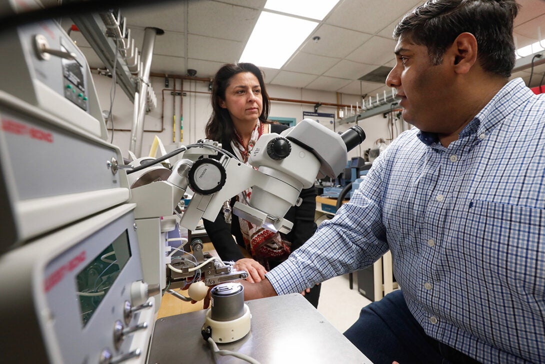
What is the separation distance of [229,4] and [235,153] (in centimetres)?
187

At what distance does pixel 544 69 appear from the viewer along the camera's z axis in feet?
11.4

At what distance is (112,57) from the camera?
1.69 m

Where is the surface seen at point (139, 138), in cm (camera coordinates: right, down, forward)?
(-155, -50, 300)

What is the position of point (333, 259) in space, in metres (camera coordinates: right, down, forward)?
(0.21, 0.26, 0.87)

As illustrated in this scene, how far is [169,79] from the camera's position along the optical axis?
3816mm

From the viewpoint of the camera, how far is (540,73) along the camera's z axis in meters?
3.93

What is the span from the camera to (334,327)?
528 mm

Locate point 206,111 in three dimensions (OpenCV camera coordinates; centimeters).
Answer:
(-104, -110, 405)

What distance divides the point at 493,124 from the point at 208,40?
290 cm

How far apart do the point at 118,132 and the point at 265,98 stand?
3.13m

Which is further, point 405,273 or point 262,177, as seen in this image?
point 405,273

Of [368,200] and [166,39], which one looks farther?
[166,39]

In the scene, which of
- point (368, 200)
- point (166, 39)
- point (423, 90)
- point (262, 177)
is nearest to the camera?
point (262, 177)

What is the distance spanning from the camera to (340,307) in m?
2.19

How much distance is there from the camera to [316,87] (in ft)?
15.1

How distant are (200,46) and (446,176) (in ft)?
9.97

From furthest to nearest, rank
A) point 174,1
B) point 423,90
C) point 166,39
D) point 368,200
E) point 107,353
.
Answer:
point 166,39 → point 368,200 → point 423,90 → point 107,353 → point 174,1

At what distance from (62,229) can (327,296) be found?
2478 millimetres

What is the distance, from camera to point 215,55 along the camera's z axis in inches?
127

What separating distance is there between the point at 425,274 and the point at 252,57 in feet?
10.8

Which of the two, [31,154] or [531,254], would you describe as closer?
[31,154]

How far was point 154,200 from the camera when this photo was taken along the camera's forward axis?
1.64ft
